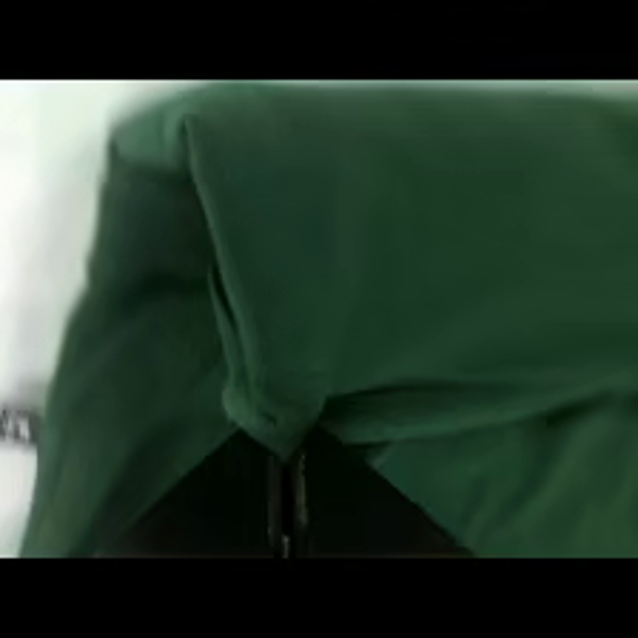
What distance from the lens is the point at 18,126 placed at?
0.19m

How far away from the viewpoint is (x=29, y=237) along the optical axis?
7.80 inches

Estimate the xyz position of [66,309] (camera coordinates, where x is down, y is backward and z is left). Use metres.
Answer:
(-0.006, -0.208, 0.070)

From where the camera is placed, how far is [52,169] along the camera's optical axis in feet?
0.63

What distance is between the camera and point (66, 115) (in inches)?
7.39

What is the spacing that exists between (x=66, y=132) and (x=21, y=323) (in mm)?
59

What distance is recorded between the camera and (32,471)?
0.741 ft

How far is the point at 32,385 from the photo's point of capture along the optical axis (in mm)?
215

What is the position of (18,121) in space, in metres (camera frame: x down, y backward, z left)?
(-0.057, -0.186, 0.076)

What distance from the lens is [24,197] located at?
19.3 cm

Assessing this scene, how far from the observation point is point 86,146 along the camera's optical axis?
19.2 centimetres

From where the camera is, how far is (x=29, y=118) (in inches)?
7.32

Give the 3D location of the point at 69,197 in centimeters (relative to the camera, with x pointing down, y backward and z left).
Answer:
(-3.8, -19.6, 6.5)
